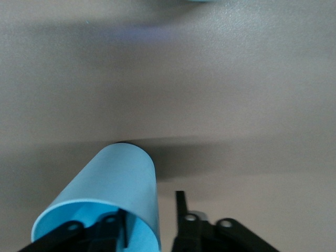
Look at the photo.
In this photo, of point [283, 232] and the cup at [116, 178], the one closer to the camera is the cup at [116, 178].
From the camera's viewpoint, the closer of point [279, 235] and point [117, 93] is point [117, 93].
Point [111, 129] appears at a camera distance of 182 millimetres.
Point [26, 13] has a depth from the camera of 145 millimetres.
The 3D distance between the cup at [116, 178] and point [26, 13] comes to 135 millimetres.
